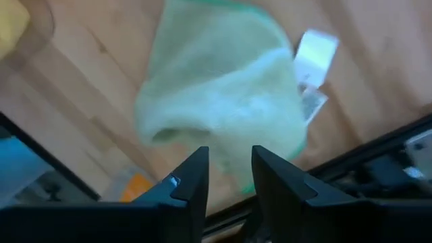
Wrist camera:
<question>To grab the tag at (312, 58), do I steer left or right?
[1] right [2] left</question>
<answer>1</answer>
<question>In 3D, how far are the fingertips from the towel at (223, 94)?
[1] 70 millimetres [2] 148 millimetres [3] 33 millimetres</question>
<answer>1</answer>
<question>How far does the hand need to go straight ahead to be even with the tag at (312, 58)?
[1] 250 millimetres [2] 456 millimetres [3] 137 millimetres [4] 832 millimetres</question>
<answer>3</answer>
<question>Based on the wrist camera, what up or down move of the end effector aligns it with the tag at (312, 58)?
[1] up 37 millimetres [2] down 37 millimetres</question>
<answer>1</answer>
